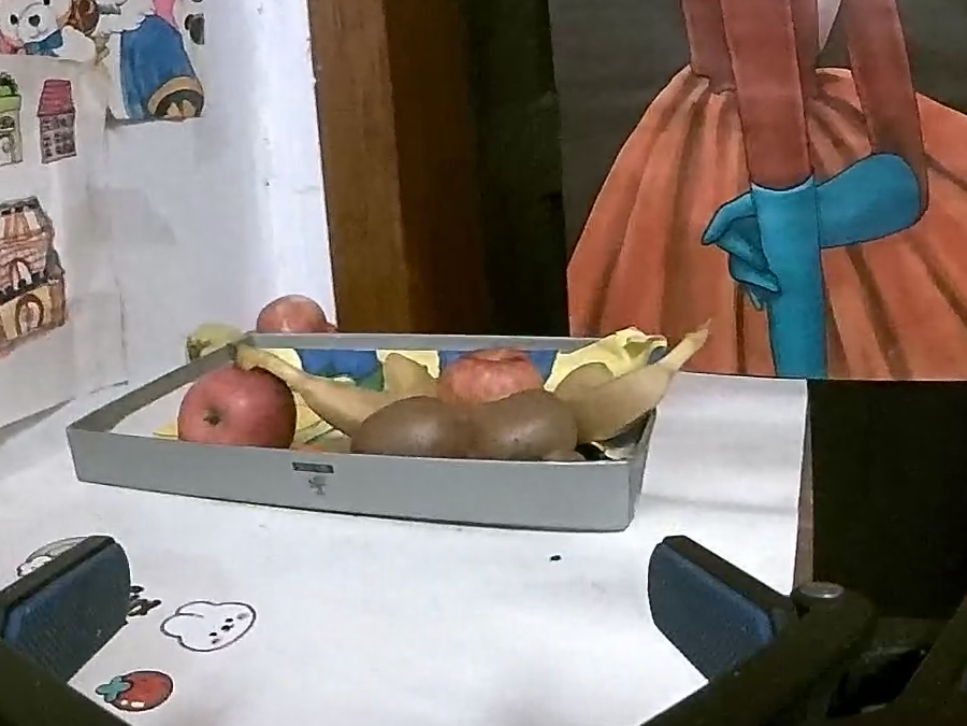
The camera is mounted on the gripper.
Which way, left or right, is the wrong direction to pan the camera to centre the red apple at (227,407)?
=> right
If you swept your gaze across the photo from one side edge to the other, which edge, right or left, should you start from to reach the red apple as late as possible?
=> right
